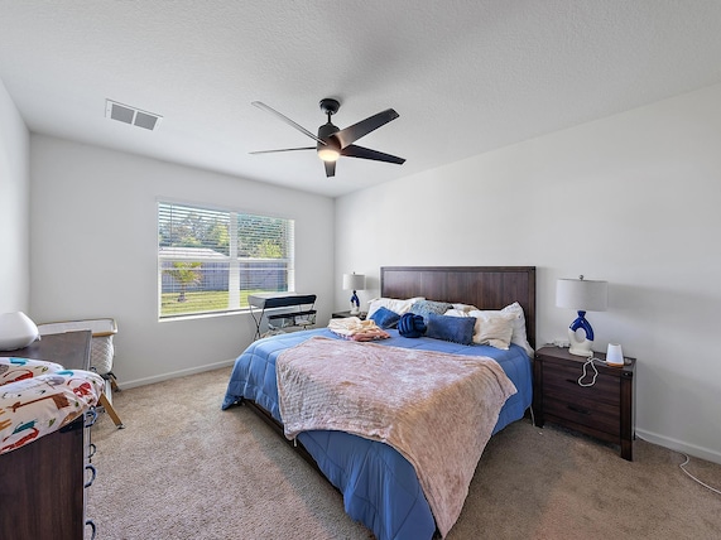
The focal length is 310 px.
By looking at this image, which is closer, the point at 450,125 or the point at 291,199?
the point at 450,125

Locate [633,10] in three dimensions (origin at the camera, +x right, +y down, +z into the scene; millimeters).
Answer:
(1338, -1274, 1526)

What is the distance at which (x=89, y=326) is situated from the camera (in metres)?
2.86

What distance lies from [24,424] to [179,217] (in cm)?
336

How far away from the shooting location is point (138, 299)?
11.1ft

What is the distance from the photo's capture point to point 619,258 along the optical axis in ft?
8.28

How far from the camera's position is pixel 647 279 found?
2399mm

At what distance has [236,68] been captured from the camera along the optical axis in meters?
1.92

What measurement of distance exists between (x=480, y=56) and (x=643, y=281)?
2.10 meters

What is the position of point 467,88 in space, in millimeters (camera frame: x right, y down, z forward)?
(748, -1266, 2154)

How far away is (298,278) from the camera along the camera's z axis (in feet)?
15.8

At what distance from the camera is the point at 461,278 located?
11.5 ft

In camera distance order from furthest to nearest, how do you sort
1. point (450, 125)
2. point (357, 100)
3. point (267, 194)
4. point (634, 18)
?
point (267, 194) > point (450, 125) > point (357, 100) > point (634, 18)

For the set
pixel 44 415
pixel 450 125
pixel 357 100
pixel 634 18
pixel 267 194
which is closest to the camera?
pixel 44 415

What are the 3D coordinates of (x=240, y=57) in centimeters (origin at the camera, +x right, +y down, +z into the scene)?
(-72, -127, 182)

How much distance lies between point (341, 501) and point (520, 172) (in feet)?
10.3

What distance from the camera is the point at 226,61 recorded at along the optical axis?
1.85 meters

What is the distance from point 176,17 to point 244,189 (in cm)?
273

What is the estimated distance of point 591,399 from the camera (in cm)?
231

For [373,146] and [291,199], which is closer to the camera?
[373,146]

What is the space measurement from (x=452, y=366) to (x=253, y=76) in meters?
2.37

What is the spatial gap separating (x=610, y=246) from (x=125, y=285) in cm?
468
